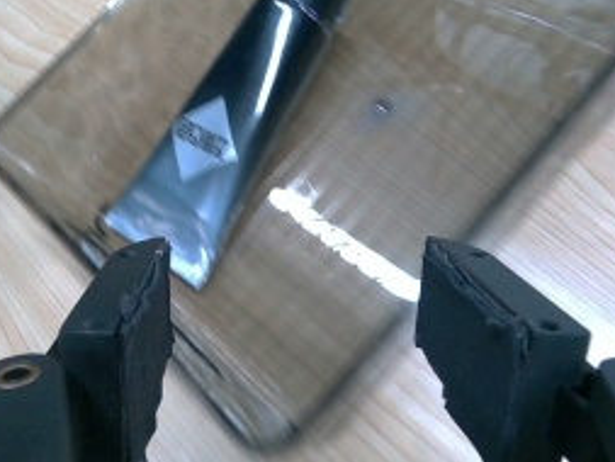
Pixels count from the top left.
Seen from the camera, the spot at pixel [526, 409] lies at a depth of 2.9 in.
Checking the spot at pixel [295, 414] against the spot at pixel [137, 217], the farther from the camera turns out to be the spot at pixel [137, 217].
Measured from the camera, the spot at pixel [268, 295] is 8.7 in away.
